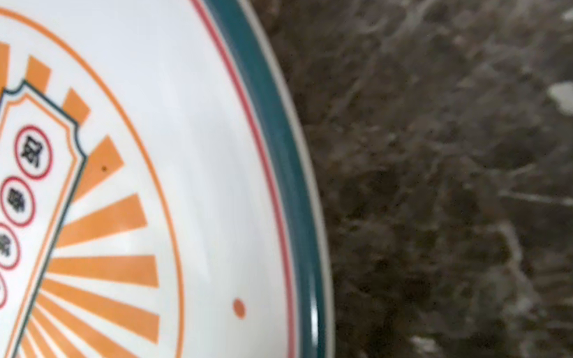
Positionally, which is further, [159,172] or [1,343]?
[1,343]

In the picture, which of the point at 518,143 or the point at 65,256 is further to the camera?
the point at 65,256

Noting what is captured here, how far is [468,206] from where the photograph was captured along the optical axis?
0.084 meters

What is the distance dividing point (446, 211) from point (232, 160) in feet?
0.126

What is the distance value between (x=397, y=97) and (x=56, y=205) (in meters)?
0.076

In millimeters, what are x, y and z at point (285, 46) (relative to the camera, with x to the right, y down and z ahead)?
(-1, -23, 90)

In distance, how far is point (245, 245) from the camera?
0.080 metres

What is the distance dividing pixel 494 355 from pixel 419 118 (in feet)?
0.138

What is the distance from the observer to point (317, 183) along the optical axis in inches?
3.63

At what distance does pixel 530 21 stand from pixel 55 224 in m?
0.100

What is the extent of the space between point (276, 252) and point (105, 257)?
0.151 ft

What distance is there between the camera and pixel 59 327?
0.108 m

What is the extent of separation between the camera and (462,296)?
86mm

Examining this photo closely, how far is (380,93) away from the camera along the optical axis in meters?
0.086

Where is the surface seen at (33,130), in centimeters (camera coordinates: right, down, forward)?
(-5.7, -1.0, 10.1)

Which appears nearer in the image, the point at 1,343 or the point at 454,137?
the point at 454,137

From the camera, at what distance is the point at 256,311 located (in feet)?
0.263

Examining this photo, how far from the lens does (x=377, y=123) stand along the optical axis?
87mm

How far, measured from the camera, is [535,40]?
77 mm

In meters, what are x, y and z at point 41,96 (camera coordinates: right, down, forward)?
(-0.053, -0.016, 0.098)

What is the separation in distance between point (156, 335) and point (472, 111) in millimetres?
73
